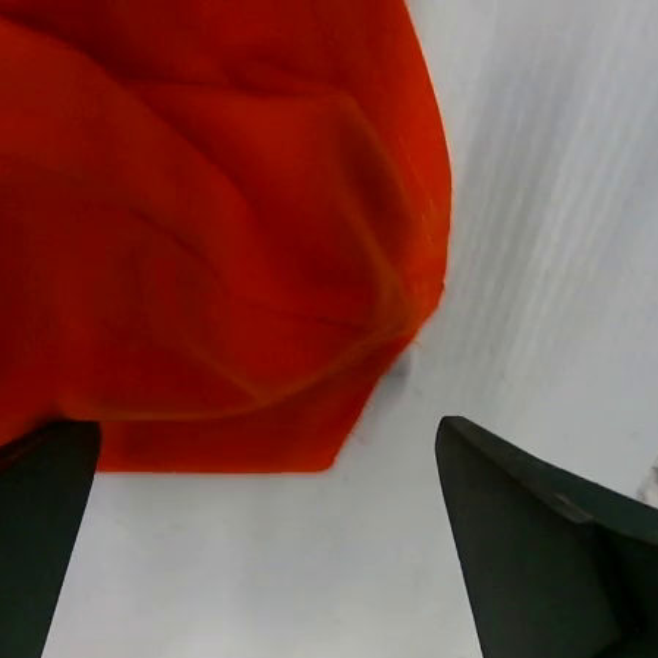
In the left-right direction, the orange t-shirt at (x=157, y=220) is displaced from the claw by 21 mm left.
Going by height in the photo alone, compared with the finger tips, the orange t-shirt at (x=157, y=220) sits higher.
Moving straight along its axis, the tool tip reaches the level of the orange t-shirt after 14 mm.
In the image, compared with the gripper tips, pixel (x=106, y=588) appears lower.
